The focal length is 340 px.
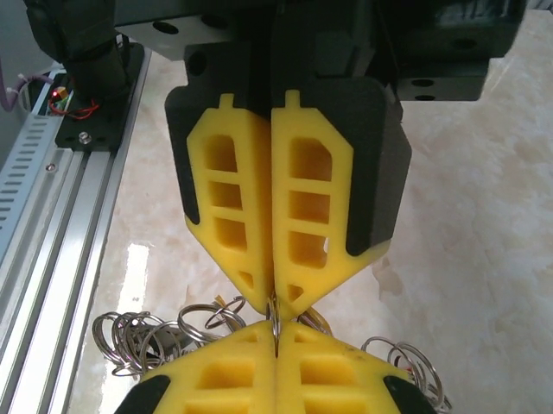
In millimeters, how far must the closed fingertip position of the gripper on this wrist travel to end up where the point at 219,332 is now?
224

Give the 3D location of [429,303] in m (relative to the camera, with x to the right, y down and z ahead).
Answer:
(0.146, 0.089, 0.324)

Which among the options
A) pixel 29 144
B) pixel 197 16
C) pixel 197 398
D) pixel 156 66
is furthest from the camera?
pixel 156 66

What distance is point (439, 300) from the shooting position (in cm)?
32.6

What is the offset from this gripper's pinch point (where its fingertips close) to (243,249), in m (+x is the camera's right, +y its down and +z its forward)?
(-0.010, -0.024, 0.006)

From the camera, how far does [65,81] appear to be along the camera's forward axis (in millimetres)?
448

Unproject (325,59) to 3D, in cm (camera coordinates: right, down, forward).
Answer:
(1.0, -3.1, 7.0)

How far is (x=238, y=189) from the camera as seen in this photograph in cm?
9.9

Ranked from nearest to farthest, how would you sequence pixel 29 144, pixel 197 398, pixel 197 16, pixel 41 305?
1. pixel 197 398
2. pixel 197 16
3. pixel 41 305
4. pixel 29 144

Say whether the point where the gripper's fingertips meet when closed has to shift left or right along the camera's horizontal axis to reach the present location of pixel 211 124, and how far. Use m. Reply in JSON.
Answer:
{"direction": "left", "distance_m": 0.017}

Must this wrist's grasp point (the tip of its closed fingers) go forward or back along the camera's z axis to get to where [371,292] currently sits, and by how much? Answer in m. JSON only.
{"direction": "forward", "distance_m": 0.232}

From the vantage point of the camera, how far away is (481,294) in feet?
1.087

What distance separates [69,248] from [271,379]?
335 millimetres

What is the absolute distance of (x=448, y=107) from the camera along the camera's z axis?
1.547 feet

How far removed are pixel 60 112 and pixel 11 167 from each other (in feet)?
0.281

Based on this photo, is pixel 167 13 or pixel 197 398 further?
pixel 167 13

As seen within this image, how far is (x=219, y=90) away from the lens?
84mm

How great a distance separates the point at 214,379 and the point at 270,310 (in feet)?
0.103

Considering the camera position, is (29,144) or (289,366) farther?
(29,144)

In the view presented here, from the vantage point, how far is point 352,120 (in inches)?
2.78

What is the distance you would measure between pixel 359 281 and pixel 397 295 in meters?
0.038

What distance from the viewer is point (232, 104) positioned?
8.3 cm

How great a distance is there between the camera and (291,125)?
7.7 cm

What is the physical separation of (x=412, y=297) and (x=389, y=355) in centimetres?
6.2

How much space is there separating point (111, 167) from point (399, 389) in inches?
15.63

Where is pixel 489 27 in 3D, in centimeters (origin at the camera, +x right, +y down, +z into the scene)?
(4.7, -4.1, 7.5)

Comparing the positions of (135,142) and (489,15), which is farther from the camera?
(135,142)
